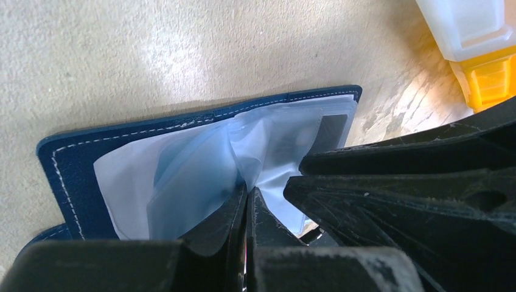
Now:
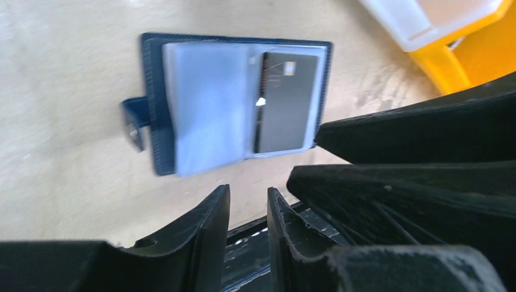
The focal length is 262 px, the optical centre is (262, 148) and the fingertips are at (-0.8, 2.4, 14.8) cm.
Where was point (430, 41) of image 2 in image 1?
[492, 50]
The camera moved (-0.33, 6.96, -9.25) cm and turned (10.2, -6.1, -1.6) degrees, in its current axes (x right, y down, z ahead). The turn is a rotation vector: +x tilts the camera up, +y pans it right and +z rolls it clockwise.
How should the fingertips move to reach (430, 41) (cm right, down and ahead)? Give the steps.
In image 1: (492, 50)
Lens distortion: small
Corrected for the turn = (492, 50) rotated by (-10.2, 6.1, 1.6) degrees = (535, 100)
Shift in x = 535 - 430 = 105 px
Pixels from centre = 535 - 262 = 273 px
Depth = (focal length * move right - pixels from centre * move ahead) / shift = (262 * (-0.33) - 273 * (-9.25)) / 105 = (-86.46 - (-2525.25)) / 105 = 2438.79 / 105 = 23.2 cm
Right of the camera: about 15.1 cm
Down from the camera: about -9.6 cm
Offset = (right, down, depth) - fingertips = (15.1, -9.6, 23.2) - (-0.8, 2.4, 14.8) = (15.9, -12.0, 8.4) cm
Is that point where the fingertips would close? no
